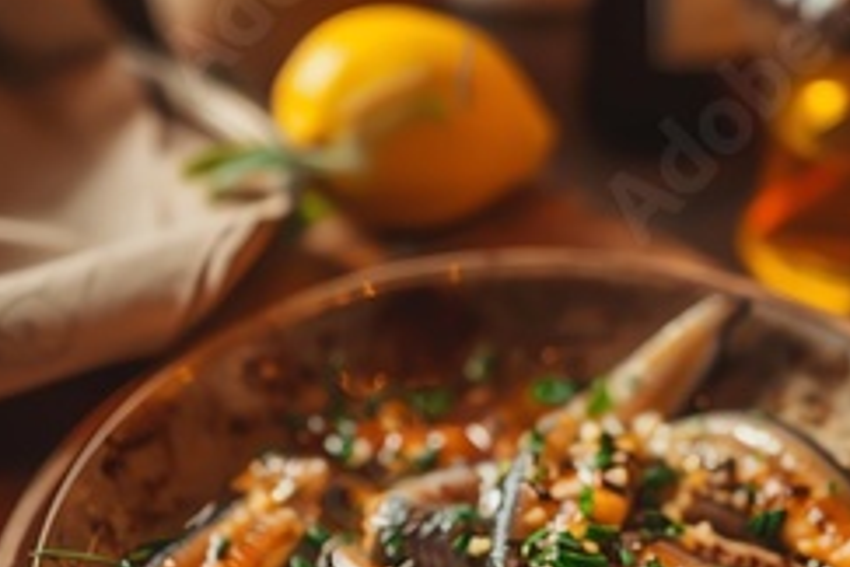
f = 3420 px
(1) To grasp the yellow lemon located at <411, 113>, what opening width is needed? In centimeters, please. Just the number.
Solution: 7.2
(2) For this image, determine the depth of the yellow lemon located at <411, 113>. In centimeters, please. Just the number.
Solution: 110.2
